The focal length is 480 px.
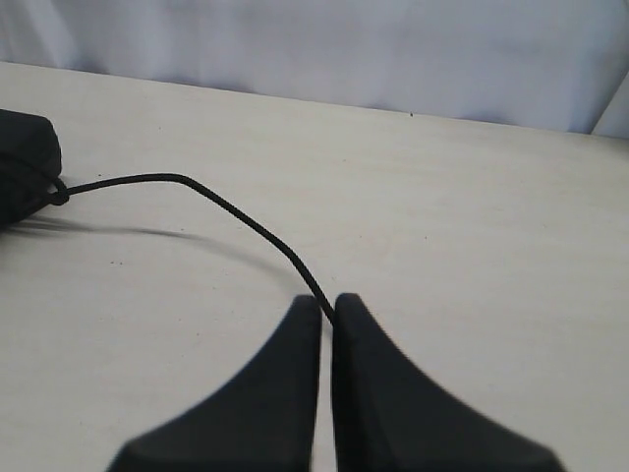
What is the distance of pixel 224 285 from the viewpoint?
1.254ft

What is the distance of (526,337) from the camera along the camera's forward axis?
378 millimetres

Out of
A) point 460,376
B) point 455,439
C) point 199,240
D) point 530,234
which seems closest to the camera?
point 455,439

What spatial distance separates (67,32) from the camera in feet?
2.193

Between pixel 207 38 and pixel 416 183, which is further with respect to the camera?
pixel 207 38

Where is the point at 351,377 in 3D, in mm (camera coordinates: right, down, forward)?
(6, 27, 83)

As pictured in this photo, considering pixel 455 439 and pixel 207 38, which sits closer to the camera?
pixel 455 439

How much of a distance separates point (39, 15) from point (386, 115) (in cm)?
49.1

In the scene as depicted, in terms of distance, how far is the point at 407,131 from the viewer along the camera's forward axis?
664 mm

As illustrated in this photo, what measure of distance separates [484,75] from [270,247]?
0.442 metres

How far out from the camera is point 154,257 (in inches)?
15.72

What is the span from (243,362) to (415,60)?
0.506 meters

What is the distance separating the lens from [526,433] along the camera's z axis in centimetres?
31.1

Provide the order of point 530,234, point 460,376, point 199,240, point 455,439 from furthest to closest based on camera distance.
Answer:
point 530,234 > point 199,240 > point 460,376 > point 455,439

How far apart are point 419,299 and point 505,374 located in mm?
84

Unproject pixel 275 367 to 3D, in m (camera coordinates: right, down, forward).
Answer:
(-0.006, 0.025, 0.081)

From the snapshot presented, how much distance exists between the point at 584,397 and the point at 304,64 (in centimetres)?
52.3

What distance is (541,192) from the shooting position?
1.875 ft

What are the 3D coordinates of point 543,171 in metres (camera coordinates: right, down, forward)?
(0.290, -0.057, 0.616)

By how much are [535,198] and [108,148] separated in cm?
47.7

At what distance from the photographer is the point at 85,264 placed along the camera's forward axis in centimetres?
38.4

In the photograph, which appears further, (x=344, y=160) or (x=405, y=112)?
(x=405, y=112)

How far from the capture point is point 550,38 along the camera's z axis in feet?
2.146
